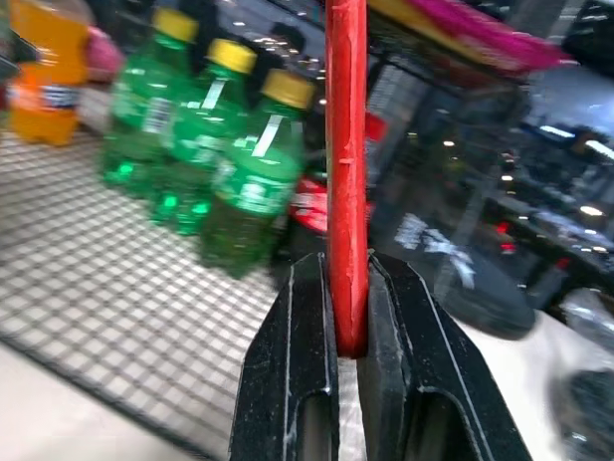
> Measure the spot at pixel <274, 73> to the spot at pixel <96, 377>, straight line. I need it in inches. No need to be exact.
Best guess: 8 in.
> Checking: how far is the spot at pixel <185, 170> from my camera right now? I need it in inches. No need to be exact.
Maybe 12 in.
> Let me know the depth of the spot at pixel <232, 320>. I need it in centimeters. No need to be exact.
About 28 cm.
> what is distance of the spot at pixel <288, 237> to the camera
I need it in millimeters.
Estimated at 308 mm.
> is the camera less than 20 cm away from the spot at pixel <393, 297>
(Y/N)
Y.
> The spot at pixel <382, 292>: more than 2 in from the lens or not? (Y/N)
Y.
